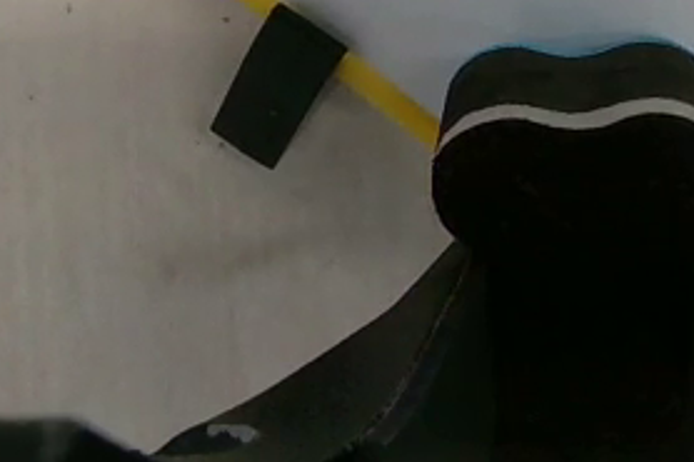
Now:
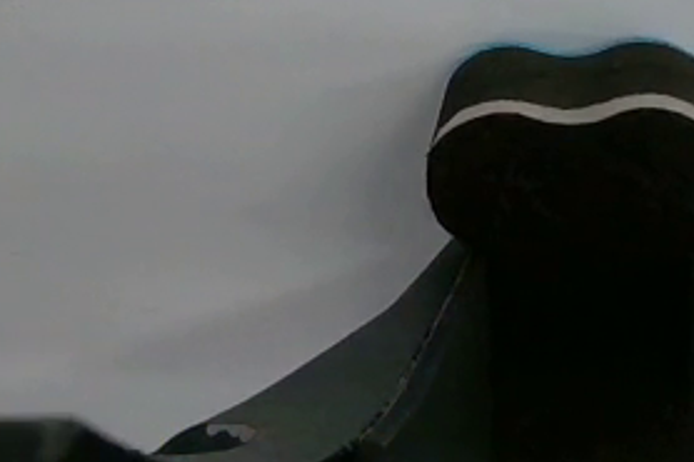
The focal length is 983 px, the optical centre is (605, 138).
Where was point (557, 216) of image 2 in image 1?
moved
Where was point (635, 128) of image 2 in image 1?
moved
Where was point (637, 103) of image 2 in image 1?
moved
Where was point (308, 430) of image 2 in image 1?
on the gripper
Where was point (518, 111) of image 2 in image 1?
moved
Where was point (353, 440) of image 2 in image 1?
on the gripper
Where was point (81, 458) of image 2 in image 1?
on the gripper
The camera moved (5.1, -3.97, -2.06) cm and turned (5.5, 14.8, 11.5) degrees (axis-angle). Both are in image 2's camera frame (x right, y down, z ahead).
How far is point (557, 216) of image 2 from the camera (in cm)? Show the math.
Same point in image 1: it moved, so can't triangulate
Depth ~ 12.6 cm
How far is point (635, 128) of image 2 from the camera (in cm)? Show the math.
Same point in image 1: it moved, so can't triangulate
Depth ~ 12.2 cm
